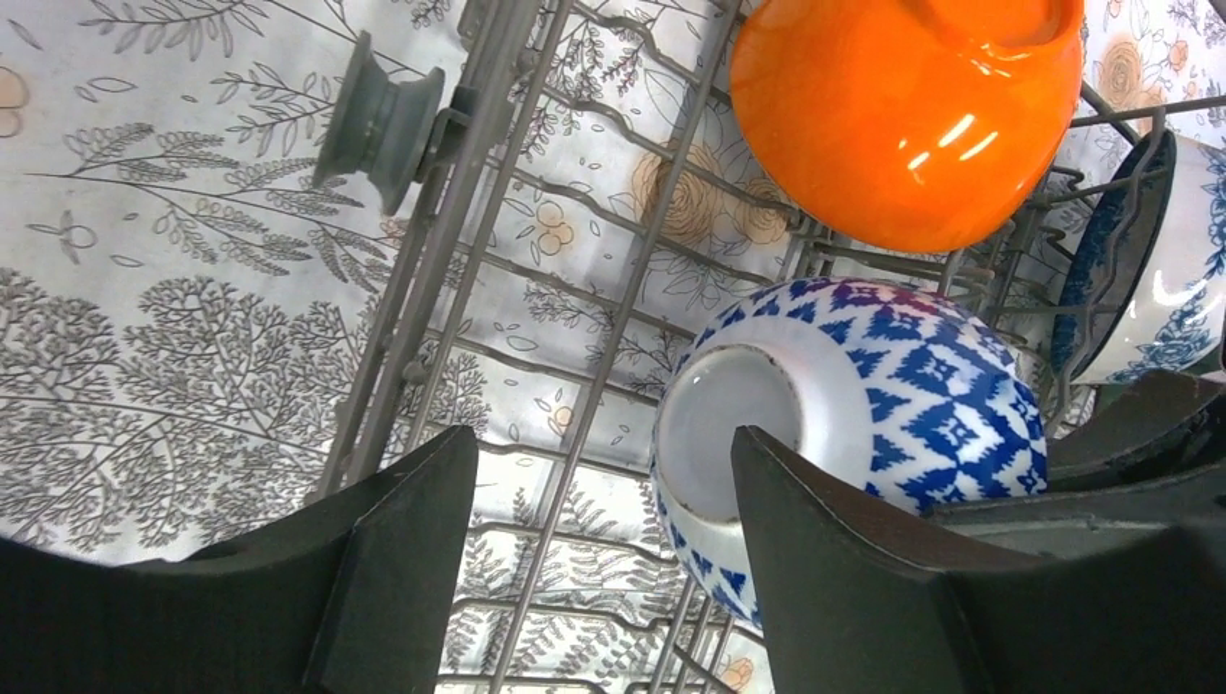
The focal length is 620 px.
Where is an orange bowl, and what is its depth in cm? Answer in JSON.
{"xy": [904, 97], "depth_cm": 17.5}
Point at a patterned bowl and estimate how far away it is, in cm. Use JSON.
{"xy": [845, 362], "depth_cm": 15.5}
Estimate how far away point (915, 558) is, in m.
0.069
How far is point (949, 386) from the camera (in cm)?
14.6
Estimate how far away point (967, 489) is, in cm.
14.0
